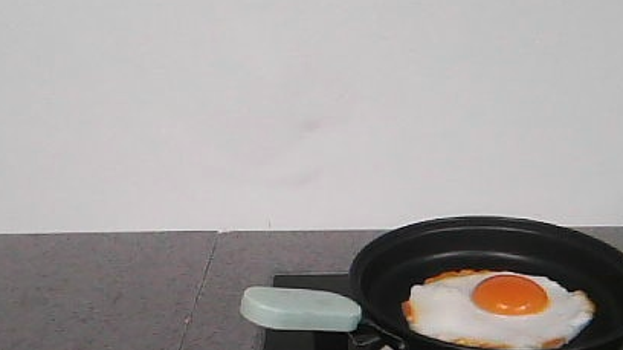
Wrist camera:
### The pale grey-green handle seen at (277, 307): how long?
6.3 cm.

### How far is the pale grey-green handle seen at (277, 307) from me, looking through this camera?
35.4 cm.

